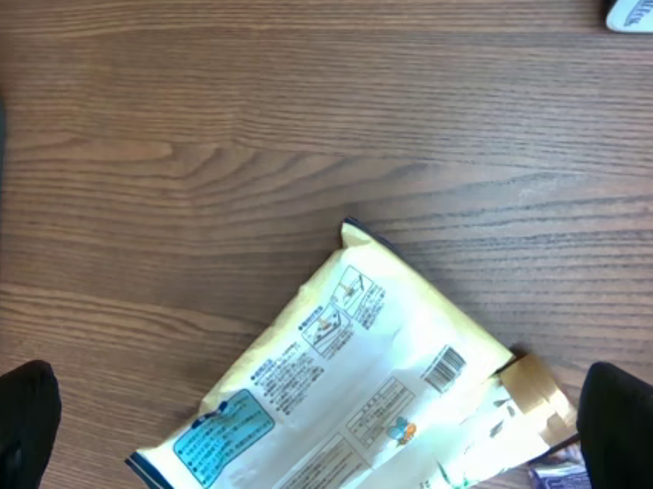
> What move in the plane perpendicular to the gripper's axis makes the tool tip face the packet at (364, 395) head-on? I need it in inches. Number only. Use signs: + is right and up.
(+1.3, -6.4)
> How far past the fingertips, in the pointing direction, is the packet at (364, 395)? I need it in inches. Number only.
6.1
